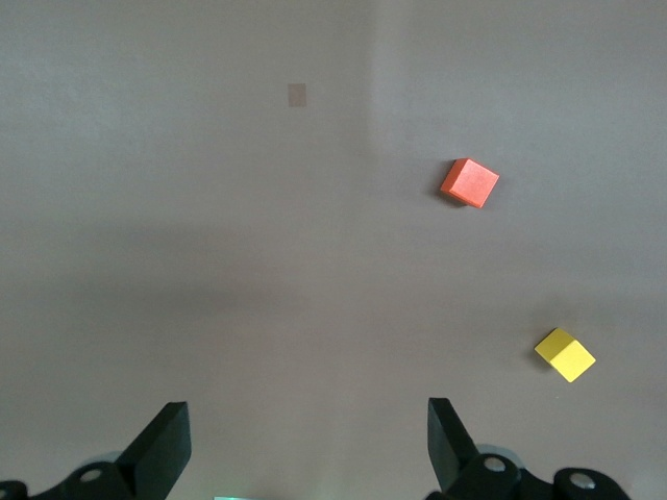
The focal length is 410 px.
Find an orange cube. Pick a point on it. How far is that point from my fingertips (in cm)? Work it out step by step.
Where the fingertips would meet: at (311, 407), depth ≈ 16.4 cm
Orange cube: at (471, 181), depth ≈ 51.8 cm
Ahead = object depth − fingertip depth = 51.8 − 16.4 = 35.4 cm
Right of the fingertips ≈ 18.4 cm
Down from the fingertips ≈ -15.6 cm
Distance = √(ahead² + right² + down²) = √(35.4² + 18.4² + (-15.6)²) = 42.8 cm
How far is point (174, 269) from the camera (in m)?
0.58
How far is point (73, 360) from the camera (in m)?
0.61
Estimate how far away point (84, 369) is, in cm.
61.0
